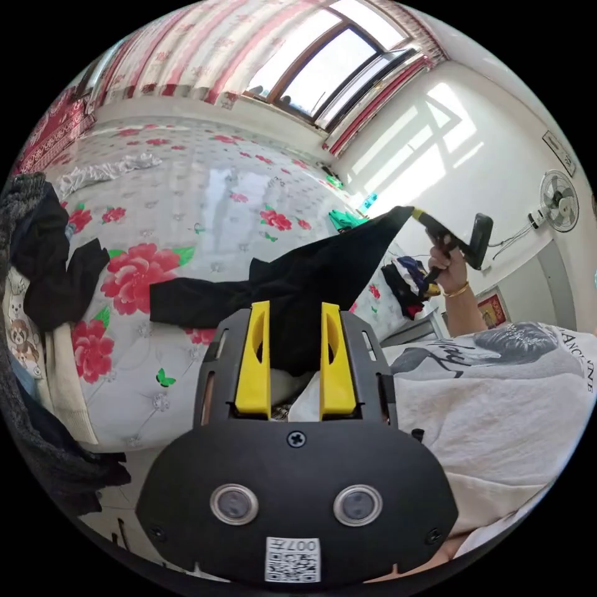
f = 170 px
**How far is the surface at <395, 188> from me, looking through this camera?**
Its depth is about 140.1 centimeters.

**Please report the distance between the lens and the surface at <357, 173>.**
Estimated at 166.9 centimeters.

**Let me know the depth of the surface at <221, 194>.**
Depth: 59.5 centimeters.

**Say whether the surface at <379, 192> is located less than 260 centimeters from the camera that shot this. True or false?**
true

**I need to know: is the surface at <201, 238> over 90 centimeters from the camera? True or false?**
false

